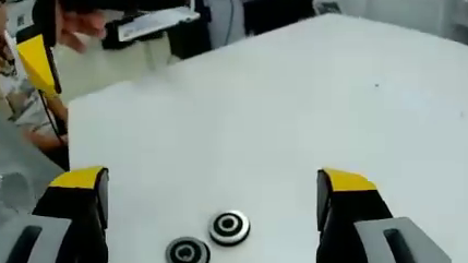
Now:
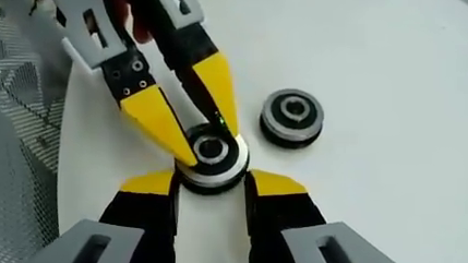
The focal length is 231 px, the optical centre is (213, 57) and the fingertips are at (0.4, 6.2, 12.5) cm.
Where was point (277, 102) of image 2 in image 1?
[216, 220]
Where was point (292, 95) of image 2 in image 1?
[226, 215]
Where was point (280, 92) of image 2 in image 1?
[218, 214]
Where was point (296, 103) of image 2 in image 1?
[228, 220]
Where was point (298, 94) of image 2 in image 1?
[230, 213]
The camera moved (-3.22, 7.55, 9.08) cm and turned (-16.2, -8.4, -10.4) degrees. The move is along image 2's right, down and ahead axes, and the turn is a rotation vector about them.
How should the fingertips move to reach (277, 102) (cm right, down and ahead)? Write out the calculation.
Same point in image 1: (216, 220)
Lens distortion: too large to triangulate
Estimated depth ≈ 14.8 cm
Right of the camera ≈ 4.3 cm
Down from the camera ≈ 3.0 cm
From the fingertips = (right, down, depth) - fingertips = (4.3, 3.0, 14.8) - (0.4, 6.2, 12.5) = (3.9, -3.2, 2.3) cm
Between the fingers? no
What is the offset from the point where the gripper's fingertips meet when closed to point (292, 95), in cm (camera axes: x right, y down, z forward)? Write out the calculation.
Same point in image 1: (226, 215)
Lens distortion: too large to triangulate
Estimated depth ≈ 15.1 cm
Right of the camera ≈ 5.5 cm
Down from the camera ≈ 2.6 cm
From the fingertips = (right, down, depth) - fingertips = (5.5, 2.6, 15.1) - (0.4, 6.2, 12.5) = (5.1, -3.6, 2.6) cm
Between the fingers? no
